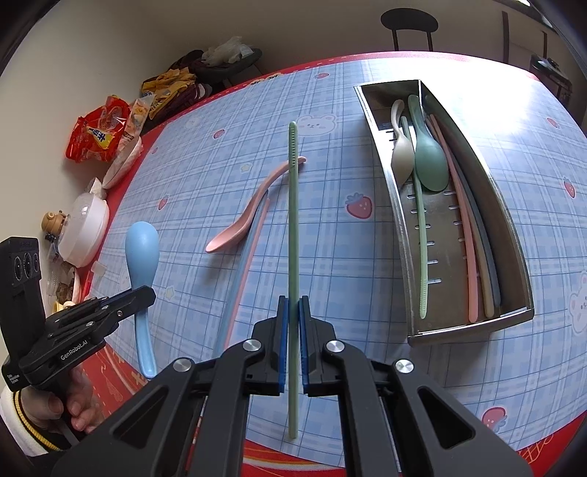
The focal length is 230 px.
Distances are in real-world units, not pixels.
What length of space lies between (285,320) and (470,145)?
0.205m

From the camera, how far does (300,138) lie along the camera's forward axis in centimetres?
27.7

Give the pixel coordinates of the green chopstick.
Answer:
(292, 228)

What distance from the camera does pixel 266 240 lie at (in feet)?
0.747

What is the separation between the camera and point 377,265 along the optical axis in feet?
0.575

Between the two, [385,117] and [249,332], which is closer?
[249,332]

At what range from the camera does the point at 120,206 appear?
448 mm

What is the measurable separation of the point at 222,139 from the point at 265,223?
0.723ft

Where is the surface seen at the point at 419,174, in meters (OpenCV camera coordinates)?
(0.121, -0.066, 0.183)

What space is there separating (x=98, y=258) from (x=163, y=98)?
0.695m

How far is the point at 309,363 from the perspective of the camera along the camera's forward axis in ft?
0.241

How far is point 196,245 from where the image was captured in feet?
0.872

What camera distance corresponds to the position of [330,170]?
0.234m

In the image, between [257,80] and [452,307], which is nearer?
[452,307]

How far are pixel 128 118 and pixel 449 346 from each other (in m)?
1.011

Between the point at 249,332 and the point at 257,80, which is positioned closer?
the point at 249,332

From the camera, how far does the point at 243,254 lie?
0.229m

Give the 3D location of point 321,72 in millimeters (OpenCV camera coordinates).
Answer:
(58, -342, 352)
